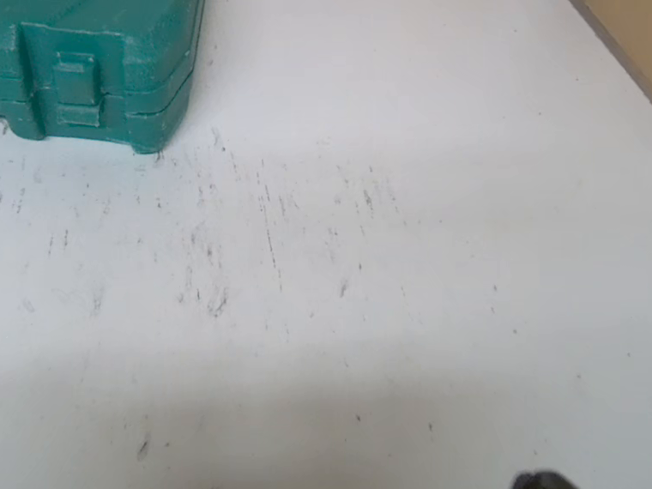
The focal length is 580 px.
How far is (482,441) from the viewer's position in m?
0.200

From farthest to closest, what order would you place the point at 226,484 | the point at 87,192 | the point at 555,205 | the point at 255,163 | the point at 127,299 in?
the point at 555,205 → the point at 255,163 → the point at 87,192 → the point at 127,299 → the point at 226,484

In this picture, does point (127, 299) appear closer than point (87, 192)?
Yes

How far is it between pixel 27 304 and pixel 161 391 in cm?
5.5

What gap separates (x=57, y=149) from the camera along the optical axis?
0.228 meters

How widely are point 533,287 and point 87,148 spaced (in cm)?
18.7

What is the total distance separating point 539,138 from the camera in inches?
11.71

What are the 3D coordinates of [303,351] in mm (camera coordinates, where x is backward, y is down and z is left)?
(-202, 33, 9)

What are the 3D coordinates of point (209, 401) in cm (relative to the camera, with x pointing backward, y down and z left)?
(-18.5, 4.6, 3.8)

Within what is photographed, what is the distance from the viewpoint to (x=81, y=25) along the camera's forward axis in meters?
0.193

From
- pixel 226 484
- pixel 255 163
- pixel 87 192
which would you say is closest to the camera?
pixel 226 484

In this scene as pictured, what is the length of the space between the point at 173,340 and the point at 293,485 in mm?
57

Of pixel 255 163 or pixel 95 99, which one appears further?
pixel 255 163

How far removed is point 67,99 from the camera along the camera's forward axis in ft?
0.673

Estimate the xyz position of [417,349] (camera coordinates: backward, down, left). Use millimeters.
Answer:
(-214, 33, -29)

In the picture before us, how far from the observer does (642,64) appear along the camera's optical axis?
44.5 cm

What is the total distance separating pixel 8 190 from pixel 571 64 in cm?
29.9

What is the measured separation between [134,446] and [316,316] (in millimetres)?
74

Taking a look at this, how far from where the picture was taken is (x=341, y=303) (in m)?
0.217

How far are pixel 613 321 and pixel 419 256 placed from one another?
7.2 cm

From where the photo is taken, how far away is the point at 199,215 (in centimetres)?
22.4

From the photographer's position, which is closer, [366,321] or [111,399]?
[111,399]

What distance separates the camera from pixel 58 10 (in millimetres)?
194
